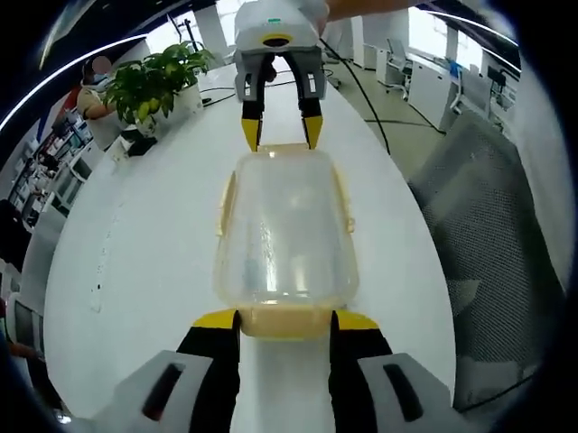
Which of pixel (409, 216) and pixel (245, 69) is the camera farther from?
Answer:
pixel (409, 216)
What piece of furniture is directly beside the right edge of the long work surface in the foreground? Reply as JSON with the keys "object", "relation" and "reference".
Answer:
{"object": "grey mesh chair", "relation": "next to", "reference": "white table"}
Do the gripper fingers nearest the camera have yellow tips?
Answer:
Yes, the nearest gripper fingers have yellow tips.
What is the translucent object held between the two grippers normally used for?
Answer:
Storing food or other items
